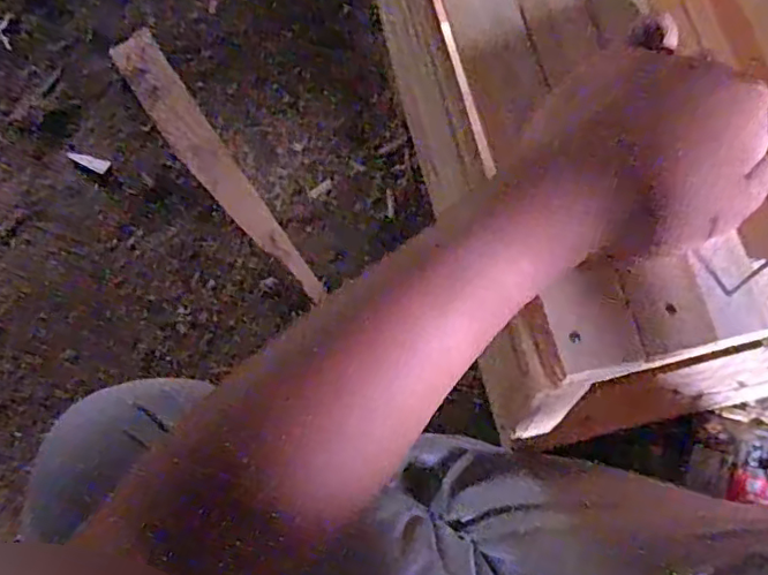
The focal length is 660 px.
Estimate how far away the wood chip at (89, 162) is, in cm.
75.6
